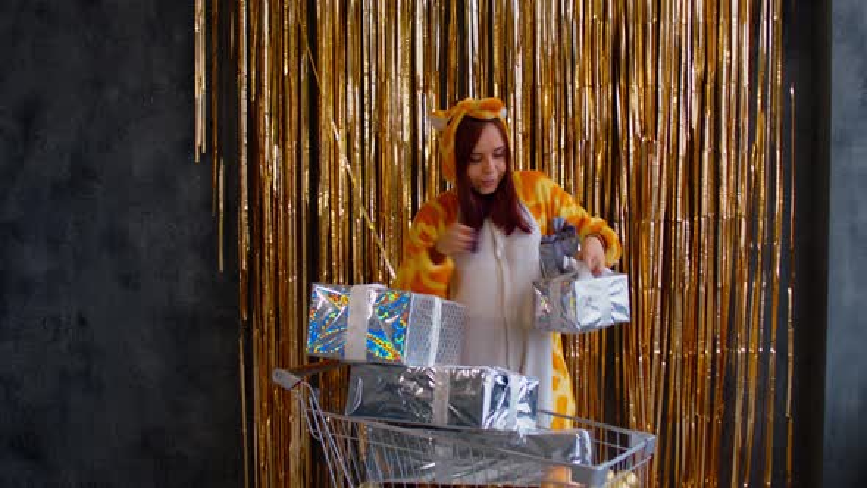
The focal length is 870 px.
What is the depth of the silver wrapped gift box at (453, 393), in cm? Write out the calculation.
Opposite edges: (347, 391), (537, 401)
Physical size ≈ 30.1 cm
Size in the image = sqrt((537 - 347)^2 + (401 - 391)^2) = 190 px
Distance = focal length * physical size / size in the image = 870 * 30.1 / 190 = 137.8 cm
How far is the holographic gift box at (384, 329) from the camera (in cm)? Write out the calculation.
Opposite edges: (307, 318), (463, 328)
Physical size ≈ 26.2 cm
Size in the image = sqrt((463 - 307)^2 + (328 - 318)^2) = 156 px
Distance = focal length * physical size / size in the image = 870 * 26.2 / 156 = 146.1 cm
